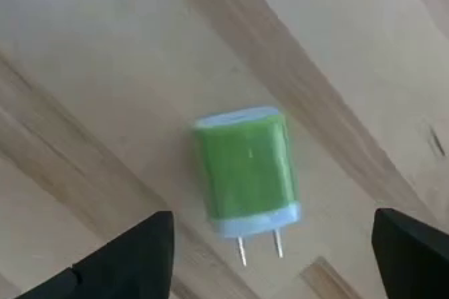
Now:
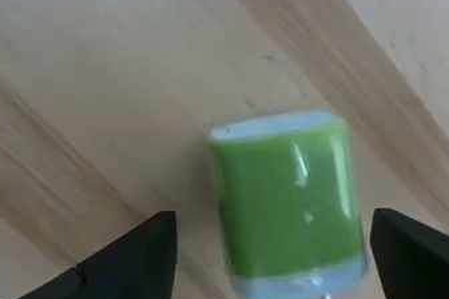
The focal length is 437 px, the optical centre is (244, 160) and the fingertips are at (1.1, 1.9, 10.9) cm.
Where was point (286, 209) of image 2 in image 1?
[245, 173]
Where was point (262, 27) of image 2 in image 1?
[228, 48]
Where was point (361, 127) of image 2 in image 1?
[299, 118]
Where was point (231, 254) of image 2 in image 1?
[209, 204]
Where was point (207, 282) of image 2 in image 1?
[193, 233]
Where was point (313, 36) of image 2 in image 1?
[265, 54]
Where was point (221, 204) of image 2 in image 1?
[202, 172]
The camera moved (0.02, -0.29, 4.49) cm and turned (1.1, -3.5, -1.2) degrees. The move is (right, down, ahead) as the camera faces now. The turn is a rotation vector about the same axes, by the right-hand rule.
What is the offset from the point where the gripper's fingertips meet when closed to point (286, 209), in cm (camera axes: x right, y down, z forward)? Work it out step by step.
Same point in image 1: (245, 173)
Lens distortion: small
Corrected for the turn = (245, 173) rotated by (-1.1, 3.5, 1.2) degrees = (271, 182)
Shift in y = 182 - 209 = -27 px
Pixels from centre = 182 - 160 = 22 px
Depth = (focal length × move down - pixels from centre × move ahead) / shift = (437 × (-0.29) - 22 × 4.49) / (-27) = (-126.73 - 98.78) / (-27) = -225.51 / (-27) = 8.4 cm
Right of the camera = (x - centre x) × depth / focal length = (286 - 244) × 8.4 / 437 = 0.8 cm
Down from the camera = (y - centre y) × depth / focal length = (209 - 160) × 8.4 / 437 = 0.9 cm
Offset = (right, down, depth) - fingertips = (0.8, 0.9, 8.4) - (1.1, 1.9, 10.9) = (-0.3, -1.0, -2.5) cm
Is that point where the fingertips would close? maybe
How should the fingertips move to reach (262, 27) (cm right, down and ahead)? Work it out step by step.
Same point in image 1: (228, 48)
Lens distortion: small
Corrected for the turn = (228, 48) rotated by (-1.1, 3.5, 1.2) degrees = (257, 57)
Shift in y = 57 - 27 = 30 px
Pixels from centre = 57 - 160 = -103 px
Depth = (focal length × move down - pixels from centre × move ahead) / shift = (437 × (-0.29) - (-103) × 4.49) / 30 = (-126.73 - (-462.47)) / 30 = 335.74 / 30 = 11.2 cm
Right of the camera = (x - centre x) × depth / focal length = (262 - 244) × 11.2 / 437 = 0.5 cm
Down from the camera = (y - centre y) × depth / focal length = (27 - 160) × 11.2 / 437 = -3.4 cm
Offset = (right, down, depth) - fingertips = (0.5, -3.4, 11.2) - (1.1, 1.9, 10.9) = (-0.6, -5.3, 0.3) cm
Is that point where the fingertips would close? no
